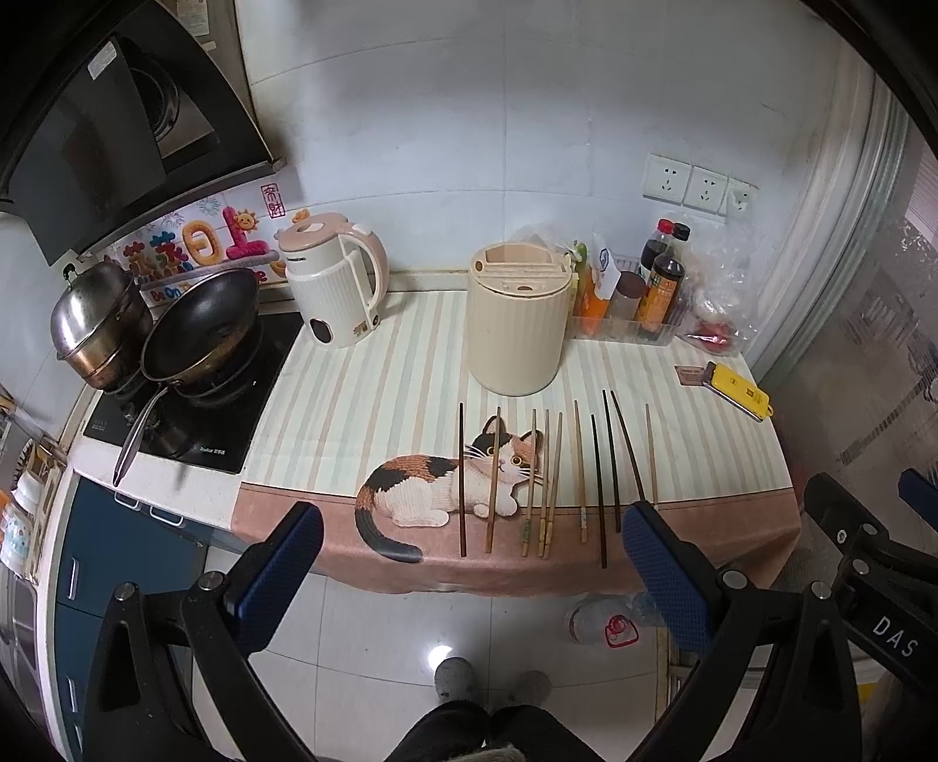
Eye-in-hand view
Give me the range from the camera to the pan at (200, 326). I need it in centimetres.

It's about 62.1 centimeters away.

Estimate the cream ribbed utensil holder at (519, 326)'s real width, not how big it looks in the image. I need it in centimetres.

Around 14.3 centimeters, I'd say.

Figure out the length of the cream ribbed utensil holder at (519, 326). I need it in centimetres.

Around 24.4 centimeters long.

Which is farther from the spot the photo was taken from, the cream ribbed utensil holder at (519, 326) or the pink-and-white kettle at (337, 282)?

The pink-and-white kettle is further away.

